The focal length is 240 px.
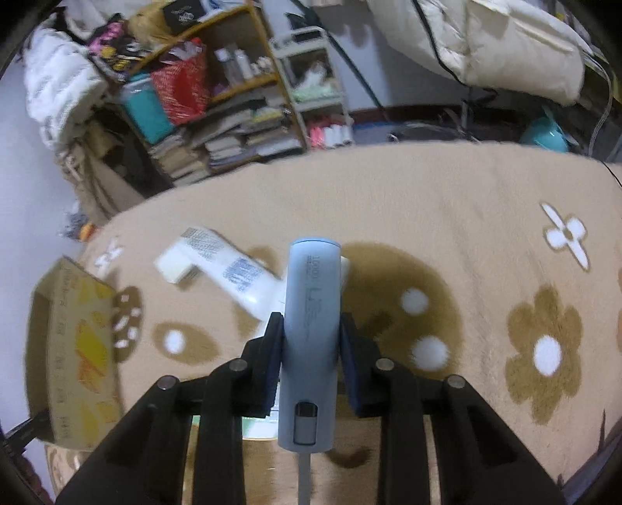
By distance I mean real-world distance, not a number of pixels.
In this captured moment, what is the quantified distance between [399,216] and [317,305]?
0.156 meters

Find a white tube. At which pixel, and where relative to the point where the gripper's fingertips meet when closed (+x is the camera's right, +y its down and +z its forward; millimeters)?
(225, 267), offset (-81, -27, 89)

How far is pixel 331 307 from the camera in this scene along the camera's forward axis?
0.370 ft

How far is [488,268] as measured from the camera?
0.556 ft

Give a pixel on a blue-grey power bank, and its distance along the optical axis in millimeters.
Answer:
[311,310], 111 millimeters

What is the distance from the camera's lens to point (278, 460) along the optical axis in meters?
0.139

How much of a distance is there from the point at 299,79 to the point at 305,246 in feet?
3.080

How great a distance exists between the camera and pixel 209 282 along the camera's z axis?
0.247 metres

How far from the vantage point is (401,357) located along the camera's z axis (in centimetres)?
16.0

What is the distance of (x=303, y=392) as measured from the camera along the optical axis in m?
0.096

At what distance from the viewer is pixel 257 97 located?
0.799 metres

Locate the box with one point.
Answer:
(65, 349)

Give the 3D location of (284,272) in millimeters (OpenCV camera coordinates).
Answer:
(-23, 14, 228)

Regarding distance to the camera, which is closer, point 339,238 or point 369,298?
point 369,298

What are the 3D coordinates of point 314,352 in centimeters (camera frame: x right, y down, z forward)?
(0.2, 4.3, 10.3)

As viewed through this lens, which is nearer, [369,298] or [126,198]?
[369,298]

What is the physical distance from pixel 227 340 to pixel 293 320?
0.128 m

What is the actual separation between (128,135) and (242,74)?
0.660 m

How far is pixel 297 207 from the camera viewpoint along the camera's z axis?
0.889ft

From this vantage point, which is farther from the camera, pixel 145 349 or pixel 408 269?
pixel 145 349
